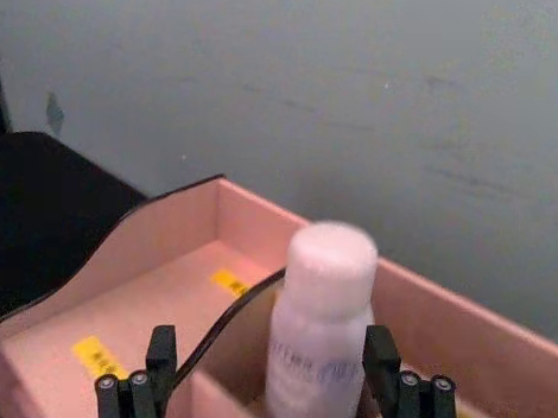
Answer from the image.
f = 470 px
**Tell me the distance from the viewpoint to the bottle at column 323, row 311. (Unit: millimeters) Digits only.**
184

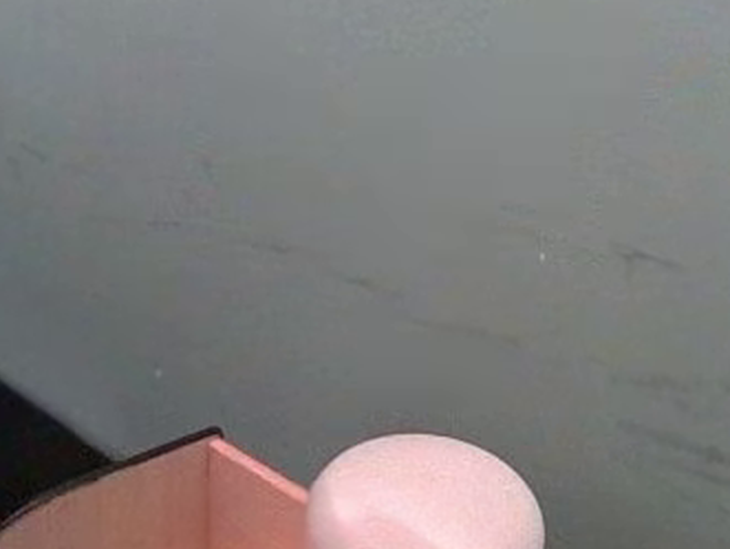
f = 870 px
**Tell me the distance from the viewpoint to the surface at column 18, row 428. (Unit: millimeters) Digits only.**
588

